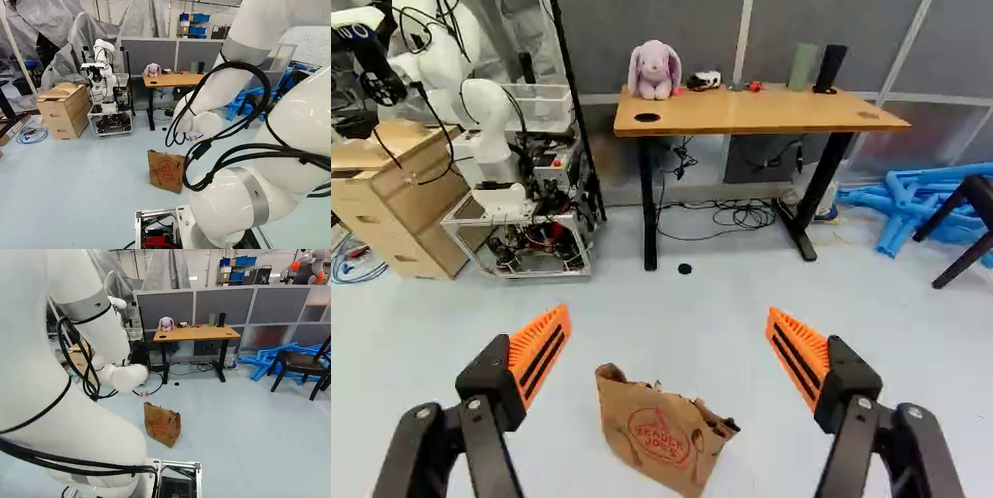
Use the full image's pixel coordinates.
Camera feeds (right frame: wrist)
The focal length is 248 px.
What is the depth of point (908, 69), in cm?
128.6
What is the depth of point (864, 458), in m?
0.085
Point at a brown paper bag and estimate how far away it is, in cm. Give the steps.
Position in the image: (660, 434)
Edges: (597, 393), (715, 461)
Size in pixels = √((715 − 597)² + (461 − 393)²) = 136 px
True size ≈ 34.5 cm
Depth = focal length × true size / size in pixels = 248 × 34.5 / 136 = 62.9 cm
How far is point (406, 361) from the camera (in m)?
0.982
